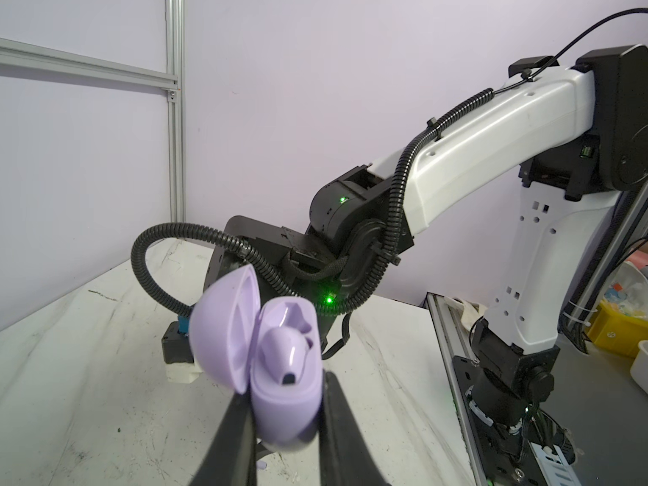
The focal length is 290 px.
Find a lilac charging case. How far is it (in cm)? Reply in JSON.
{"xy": [256, 347], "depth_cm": 8.3}
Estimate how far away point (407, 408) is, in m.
0.43
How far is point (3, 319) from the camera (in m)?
0.48
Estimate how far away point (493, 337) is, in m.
0.39
